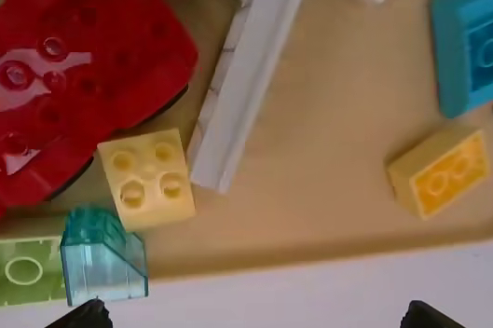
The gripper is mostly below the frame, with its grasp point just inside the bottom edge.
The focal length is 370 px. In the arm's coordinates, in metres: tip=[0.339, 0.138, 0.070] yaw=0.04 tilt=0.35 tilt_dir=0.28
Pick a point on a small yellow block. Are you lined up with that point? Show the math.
Small yellow block: pixel (146, 171)
Where the gripper would land: (196, 206)
Error right in the picture ≈ -0.019 m
Error up in the picture ≈ 0.019 m
Picture right, in the arm's axes = (cos(yaw), sin(yaw)) = (cos(0.04), sin(0.04)) = (0.999, 0.040)
Picture up, in the arm's axes = (-sin(yaw), cos(yaw)) = (-0.040, 0.999)
Move = error right * picture right + error up * picture up = -0.019 * (0.999, 0.040) + 0.019 * (-0.040, 0.999) = (-0.020, 0.018) m
New position = tip + move = (0.339, 0.138) + (-0.020, 0.018) = (0.319, 0.156) m
Distance to move = sqrt((-0.020)^2 + 0.018^2) = 0.027 m
Lined up (within 0.02 m)? 0.027 >= 0.02, so no
